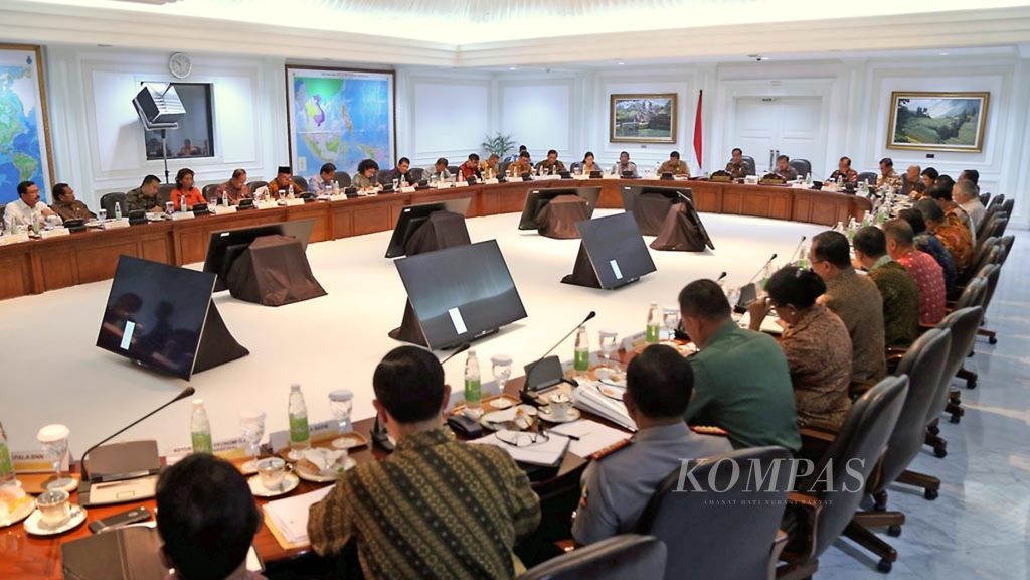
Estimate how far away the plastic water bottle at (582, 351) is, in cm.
354.1
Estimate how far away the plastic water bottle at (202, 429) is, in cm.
265.2
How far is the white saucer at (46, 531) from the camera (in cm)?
221.5
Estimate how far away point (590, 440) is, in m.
2.85
